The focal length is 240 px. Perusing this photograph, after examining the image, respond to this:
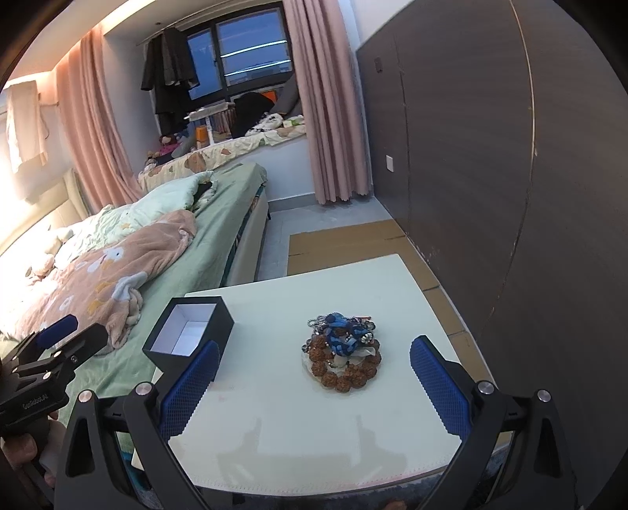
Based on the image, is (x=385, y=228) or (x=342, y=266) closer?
(x=342, y=266)

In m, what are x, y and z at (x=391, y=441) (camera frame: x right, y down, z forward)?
(0.081, 0.181, 0.195)

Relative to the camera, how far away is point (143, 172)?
166.1 centimetres

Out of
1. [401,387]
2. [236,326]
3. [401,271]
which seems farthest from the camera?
[401,271]

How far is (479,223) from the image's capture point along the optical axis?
24.35 inches

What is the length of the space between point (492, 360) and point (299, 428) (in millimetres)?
715

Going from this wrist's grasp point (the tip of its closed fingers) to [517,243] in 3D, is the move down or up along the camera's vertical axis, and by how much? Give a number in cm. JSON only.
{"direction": "up", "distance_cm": 10.1}

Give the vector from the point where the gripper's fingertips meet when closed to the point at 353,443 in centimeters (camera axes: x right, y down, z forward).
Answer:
(4.1, 14.8, 7.4)

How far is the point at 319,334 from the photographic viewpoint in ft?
1.079

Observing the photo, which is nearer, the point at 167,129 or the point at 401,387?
the point at 401,387

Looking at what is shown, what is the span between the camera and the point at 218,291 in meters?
0.455

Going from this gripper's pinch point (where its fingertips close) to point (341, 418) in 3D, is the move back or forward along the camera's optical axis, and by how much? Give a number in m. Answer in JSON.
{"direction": "forward", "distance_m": 0.102}

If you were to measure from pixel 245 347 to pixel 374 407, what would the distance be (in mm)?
203

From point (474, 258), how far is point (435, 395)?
0.784 meters

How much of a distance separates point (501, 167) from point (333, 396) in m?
0.661

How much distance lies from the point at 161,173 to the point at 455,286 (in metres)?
2.194

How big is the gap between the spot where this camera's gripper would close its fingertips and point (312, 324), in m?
0.228

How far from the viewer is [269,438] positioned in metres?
0.220

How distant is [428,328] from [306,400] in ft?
0.612

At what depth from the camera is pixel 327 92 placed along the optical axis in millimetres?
1286

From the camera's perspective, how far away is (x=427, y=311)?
323 mm

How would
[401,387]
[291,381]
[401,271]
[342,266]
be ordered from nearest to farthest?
[401,387], [291,381], [401,271], [342,266]

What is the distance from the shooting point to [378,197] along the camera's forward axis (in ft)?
5.726

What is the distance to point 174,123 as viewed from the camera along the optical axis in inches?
68.65

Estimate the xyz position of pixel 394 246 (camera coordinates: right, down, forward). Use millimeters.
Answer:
(437, -117, 1254)

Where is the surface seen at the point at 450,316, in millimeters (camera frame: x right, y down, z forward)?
(531, 187, 819)
